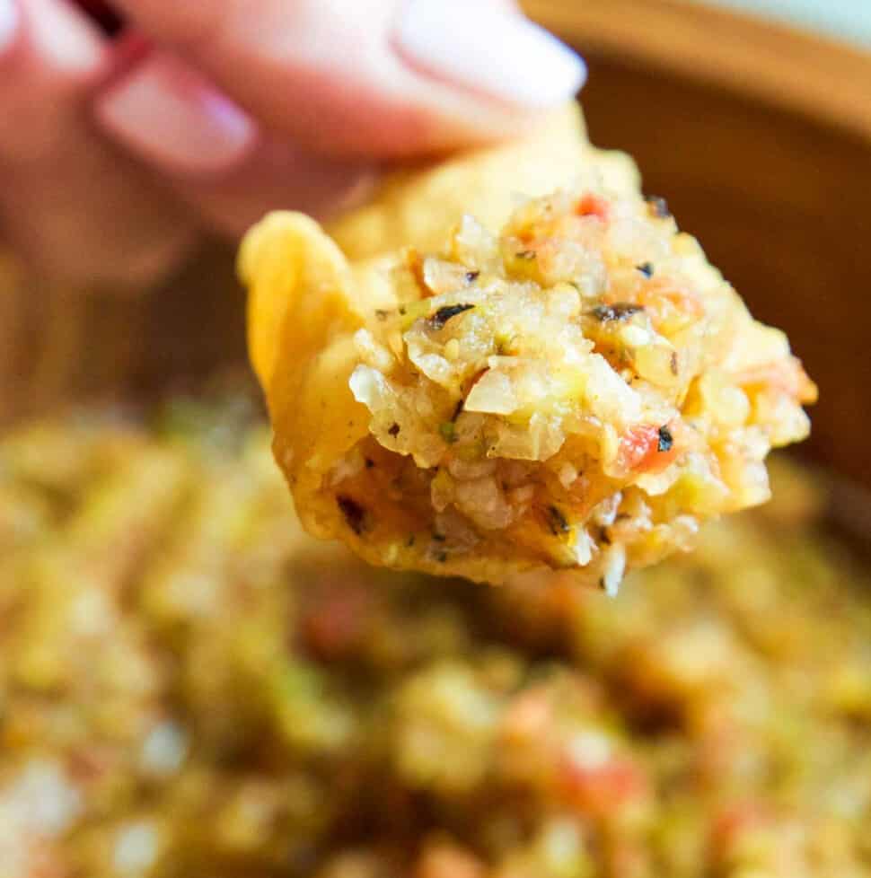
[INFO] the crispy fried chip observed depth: 14 cm
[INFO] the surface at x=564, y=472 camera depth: 14 cm
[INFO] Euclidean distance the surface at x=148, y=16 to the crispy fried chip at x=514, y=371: 7 cm
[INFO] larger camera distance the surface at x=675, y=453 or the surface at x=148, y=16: The surface at x=148, y=16
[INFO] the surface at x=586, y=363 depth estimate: 14 cm
